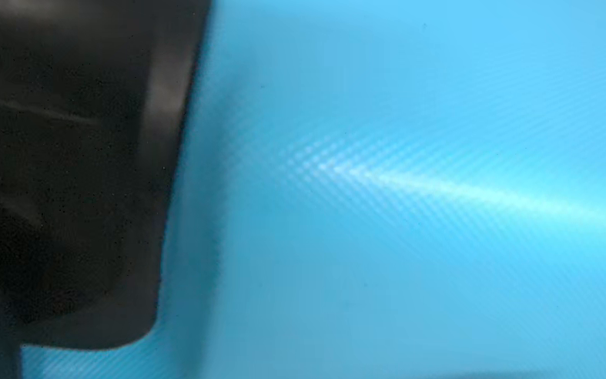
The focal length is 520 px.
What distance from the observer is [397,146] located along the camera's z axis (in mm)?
86

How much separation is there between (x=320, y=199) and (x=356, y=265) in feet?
0.05

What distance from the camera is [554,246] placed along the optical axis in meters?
0.09

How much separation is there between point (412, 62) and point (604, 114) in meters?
0.04

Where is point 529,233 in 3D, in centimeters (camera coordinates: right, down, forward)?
(4.2, 0.8, 9.0)

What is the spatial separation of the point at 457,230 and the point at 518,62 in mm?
40

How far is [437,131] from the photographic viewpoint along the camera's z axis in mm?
88

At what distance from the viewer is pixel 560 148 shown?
0.09 m

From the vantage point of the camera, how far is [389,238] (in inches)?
3.54

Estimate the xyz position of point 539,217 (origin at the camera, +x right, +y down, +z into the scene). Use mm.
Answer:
(44, 5, 89)

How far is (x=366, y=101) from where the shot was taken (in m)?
0.09

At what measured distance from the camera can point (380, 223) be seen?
8.8cm

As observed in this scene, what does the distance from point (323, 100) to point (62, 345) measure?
60mm

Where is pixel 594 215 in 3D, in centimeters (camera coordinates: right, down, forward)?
(5.6, 0.5, 8.9)

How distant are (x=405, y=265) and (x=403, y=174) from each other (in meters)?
0.02

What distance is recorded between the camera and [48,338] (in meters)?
0.10

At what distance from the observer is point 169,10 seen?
0.08 metres

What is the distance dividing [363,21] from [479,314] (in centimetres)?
6.0
